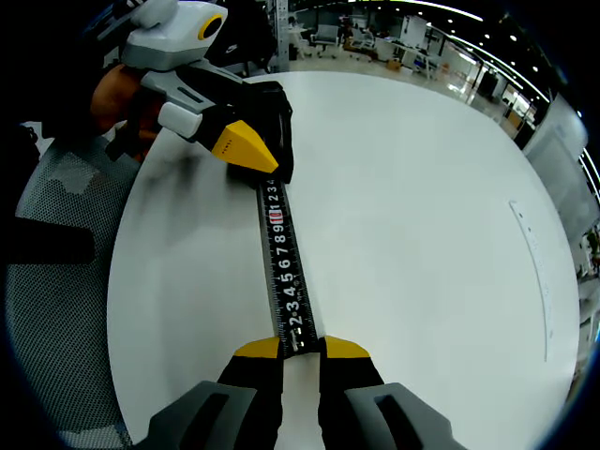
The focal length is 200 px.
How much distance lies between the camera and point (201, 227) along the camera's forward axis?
0.541ft

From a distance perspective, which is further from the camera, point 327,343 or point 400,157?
point 400,157

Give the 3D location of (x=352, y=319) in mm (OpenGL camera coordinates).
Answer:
(36, -59, -132)

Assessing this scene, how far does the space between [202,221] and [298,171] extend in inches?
4.21

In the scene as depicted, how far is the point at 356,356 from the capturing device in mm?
79

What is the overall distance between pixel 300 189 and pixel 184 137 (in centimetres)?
11.3

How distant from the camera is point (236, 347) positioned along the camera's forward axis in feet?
0.40

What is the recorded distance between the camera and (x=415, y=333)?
0.412 feet

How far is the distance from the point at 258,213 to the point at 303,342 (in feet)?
0.37

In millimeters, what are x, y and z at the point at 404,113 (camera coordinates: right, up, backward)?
(185, 226, -273)

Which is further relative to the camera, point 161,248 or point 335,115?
point 335,115

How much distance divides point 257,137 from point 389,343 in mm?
182

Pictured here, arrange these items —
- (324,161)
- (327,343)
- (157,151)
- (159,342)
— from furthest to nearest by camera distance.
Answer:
1. (157,151)
2. (324,161)
3. (159,342)
4. (327,343)

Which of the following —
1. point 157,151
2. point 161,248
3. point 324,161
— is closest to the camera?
point 161,248

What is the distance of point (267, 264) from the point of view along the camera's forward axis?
0.449 feet

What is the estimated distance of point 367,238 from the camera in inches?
6.32

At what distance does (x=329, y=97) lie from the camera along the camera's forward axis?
0.913 ft

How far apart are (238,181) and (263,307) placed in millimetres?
126

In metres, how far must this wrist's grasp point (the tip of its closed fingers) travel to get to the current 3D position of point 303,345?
0.02

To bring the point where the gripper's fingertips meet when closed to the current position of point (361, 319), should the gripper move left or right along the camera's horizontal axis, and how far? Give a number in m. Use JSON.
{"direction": "right", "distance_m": 0.039}

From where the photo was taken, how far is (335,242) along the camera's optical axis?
0.520ft

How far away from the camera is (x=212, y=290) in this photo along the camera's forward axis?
140mm

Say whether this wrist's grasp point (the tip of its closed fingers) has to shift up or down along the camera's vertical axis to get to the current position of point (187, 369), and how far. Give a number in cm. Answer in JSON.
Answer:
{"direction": "down", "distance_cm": 4.0}

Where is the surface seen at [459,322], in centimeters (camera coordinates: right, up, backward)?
(14.3, -7.6, -12.6)

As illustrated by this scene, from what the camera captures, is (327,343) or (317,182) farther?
(317,182)

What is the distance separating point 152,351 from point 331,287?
0.537 ft

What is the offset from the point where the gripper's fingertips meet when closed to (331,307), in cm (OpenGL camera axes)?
(1.7, 1.2, -1.1)
